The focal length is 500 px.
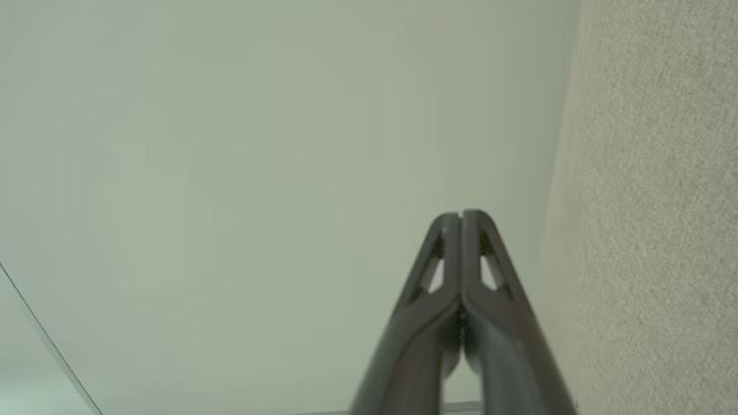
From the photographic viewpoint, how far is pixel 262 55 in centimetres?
73.1

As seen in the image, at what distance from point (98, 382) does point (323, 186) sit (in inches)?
28.97

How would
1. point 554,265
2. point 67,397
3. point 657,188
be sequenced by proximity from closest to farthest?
1. point 657,188
2. point 554,265
3. point 67,397

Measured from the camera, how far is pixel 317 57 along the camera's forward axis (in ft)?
2.38

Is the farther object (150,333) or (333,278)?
(150,333)

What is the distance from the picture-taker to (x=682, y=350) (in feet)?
0.74

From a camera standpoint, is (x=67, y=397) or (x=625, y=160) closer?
(x=625, y=160)

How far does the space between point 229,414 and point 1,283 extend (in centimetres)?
53.9

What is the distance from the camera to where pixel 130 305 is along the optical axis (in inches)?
41.13

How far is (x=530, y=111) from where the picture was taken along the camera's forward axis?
2.459 ft

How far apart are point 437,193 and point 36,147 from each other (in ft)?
2.08

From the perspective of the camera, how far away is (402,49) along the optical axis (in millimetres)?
711

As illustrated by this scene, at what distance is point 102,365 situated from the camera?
1.16 metres

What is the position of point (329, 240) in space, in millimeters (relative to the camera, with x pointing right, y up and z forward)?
(-68, -58, 925)

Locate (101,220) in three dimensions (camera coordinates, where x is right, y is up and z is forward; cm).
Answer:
(-45.1, -2.1, 92.4)

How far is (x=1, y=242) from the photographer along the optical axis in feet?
3.17

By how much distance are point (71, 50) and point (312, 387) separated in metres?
0.81

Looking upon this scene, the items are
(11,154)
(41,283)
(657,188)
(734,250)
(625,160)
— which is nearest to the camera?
(734,250)

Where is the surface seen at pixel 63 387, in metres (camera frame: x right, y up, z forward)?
(-0.660, -0.393, 1.199)

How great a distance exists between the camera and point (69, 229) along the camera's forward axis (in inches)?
36.99

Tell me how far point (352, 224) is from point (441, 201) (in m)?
0.17

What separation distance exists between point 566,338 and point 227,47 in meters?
0.59

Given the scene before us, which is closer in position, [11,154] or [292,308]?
[11,154]
